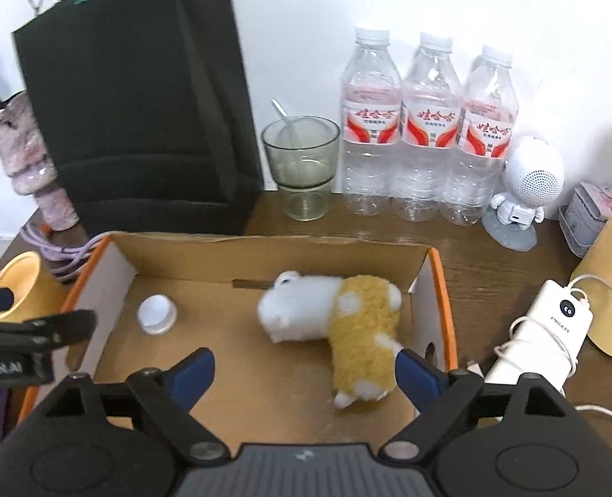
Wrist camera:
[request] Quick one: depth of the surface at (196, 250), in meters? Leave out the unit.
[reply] 0.318
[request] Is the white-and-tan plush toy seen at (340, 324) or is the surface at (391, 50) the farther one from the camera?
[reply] surface at (391, 50)
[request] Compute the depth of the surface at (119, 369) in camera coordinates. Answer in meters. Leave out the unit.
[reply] 0.276
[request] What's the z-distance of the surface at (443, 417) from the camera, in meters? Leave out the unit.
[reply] 0.064
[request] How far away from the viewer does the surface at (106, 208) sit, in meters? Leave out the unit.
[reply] 0.373
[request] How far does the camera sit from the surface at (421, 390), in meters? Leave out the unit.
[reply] 0.105
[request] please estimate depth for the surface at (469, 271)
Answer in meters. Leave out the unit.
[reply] 0.340
